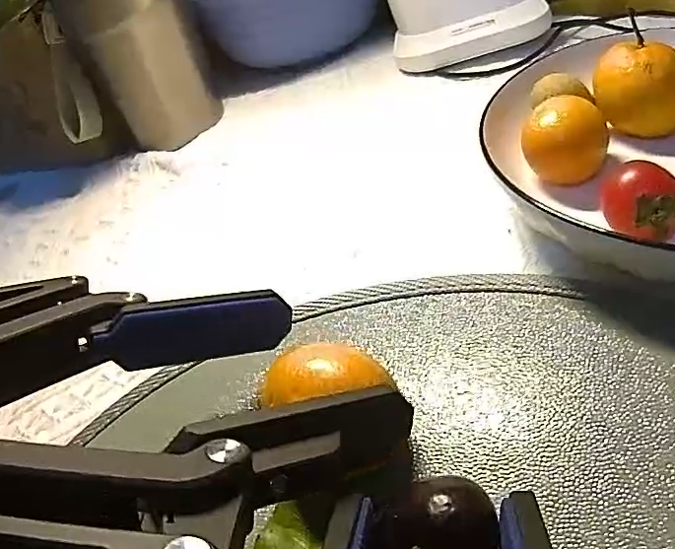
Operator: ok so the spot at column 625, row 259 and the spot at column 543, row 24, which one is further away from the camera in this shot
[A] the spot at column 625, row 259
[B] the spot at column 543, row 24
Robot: B
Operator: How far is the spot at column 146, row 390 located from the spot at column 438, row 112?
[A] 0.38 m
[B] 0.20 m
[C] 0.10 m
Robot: B
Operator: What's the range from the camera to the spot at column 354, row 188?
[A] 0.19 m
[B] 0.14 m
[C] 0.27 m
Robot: C
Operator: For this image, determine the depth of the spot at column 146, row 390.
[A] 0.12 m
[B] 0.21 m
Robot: B
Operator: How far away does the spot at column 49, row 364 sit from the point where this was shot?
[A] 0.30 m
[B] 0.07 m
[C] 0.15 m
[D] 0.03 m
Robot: C
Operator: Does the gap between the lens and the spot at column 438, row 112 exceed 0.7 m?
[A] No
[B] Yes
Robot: A
